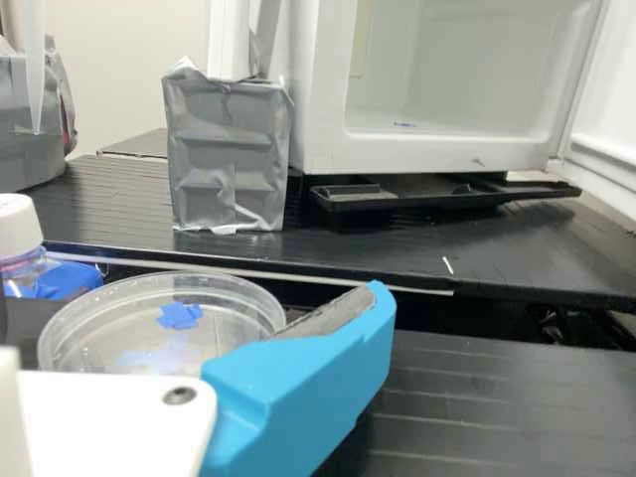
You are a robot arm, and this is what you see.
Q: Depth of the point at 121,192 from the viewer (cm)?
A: The camera is 41.9 cm from the point at 121,192.
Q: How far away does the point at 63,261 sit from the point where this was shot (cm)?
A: Looks like 27.6 cm.
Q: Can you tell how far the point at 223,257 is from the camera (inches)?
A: 11.9 in or so.
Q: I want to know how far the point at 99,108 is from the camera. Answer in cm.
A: Around 93.5 cm.
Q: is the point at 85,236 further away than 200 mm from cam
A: Yes
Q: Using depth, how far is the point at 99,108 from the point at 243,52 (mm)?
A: Around 748 mm, point to point.
